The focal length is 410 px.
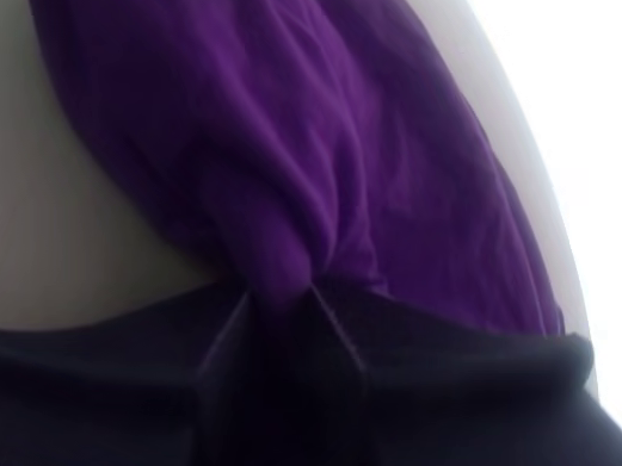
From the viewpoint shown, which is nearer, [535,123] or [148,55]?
[148,55]

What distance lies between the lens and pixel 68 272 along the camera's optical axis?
0.08 m

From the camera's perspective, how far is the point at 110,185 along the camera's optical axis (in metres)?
0.09

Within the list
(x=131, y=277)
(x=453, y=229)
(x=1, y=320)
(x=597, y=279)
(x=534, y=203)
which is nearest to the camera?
(x=1, y=320)

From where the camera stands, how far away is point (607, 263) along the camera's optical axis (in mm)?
339

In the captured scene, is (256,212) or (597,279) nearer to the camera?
(256,212)

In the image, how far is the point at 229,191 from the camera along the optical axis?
3.28 inches

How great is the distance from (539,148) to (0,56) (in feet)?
1.01

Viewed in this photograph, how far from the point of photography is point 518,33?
1.061ft

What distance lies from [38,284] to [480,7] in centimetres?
33.7

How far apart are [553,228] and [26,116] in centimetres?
28.8

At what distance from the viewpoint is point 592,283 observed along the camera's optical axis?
11.38 inches

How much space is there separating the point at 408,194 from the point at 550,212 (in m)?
0.19

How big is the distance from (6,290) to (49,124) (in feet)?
0.13

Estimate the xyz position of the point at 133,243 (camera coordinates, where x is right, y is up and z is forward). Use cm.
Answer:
(-4.1, -0.3, 8.9)

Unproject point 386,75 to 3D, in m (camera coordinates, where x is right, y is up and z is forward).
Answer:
(0.026, 0.052, 0.129)

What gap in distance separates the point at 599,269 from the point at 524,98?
0.18m

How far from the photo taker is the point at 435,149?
12.5cm

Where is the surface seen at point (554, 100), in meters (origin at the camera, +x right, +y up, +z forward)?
(0.241, 0.120, 0.335)

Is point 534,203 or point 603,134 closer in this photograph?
point 534,203

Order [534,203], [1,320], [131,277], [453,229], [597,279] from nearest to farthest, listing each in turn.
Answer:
[1,320], [131,277], [453,229], [534,203], [597,279]

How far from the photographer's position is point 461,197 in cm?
12.2

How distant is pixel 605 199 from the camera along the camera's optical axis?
0.36 meters
